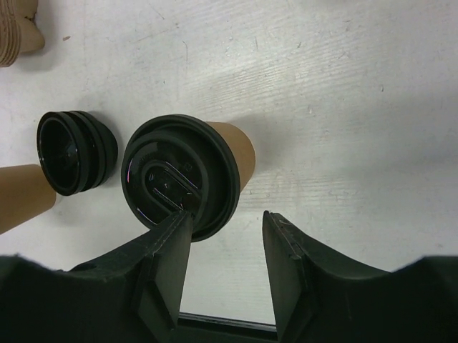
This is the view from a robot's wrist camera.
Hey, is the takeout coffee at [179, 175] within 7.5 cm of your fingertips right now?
Yes.
